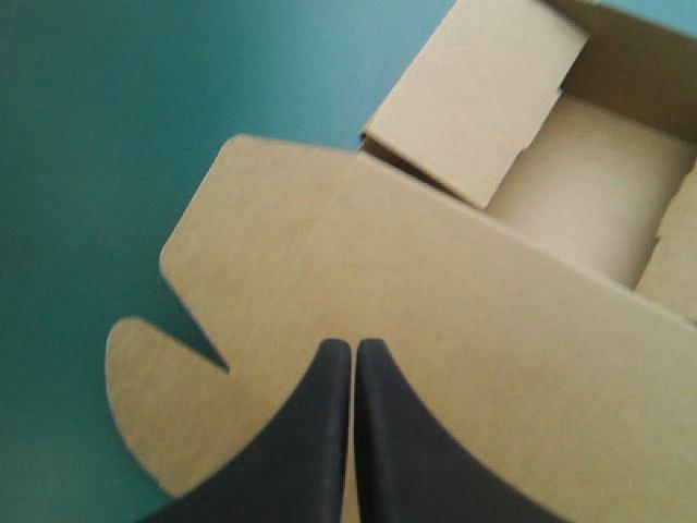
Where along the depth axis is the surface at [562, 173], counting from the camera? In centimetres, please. Roughly 44 cm from the viewpoint.
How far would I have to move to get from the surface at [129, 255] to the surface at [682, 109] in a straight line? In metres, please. Best guess: 0.46 m.
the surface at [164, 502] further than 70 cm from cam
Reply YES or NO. NO
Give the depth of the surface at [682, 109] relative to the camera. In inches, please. 16 in from the camera.
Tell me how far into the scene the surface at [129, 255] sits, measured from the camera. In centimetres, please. Approximately 46 cm.
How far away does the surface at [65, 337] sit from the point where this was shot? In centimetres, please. About 44 cm from the camera.
